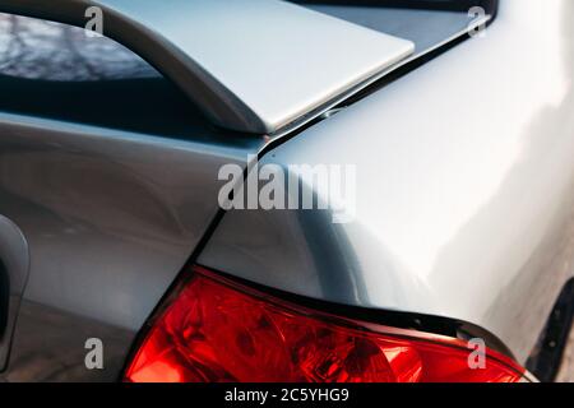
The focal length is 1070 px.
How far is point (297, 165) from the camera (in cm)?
89.9
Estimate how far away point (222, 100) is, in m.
0.930
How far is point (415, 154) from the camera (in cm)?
96.9
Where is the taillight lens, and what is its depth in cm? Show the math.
Pixel: (294, 343)
Edge pixels: (152, 332), (523, 370)
Apparent size = √((523 − 152)² + (370 − 332)²) = 373 px
Physical size ≈ 32.0 cm
Depth = focal length × physical size / apparent size = 1070 × 32.0 / 373 = 91.8 cm
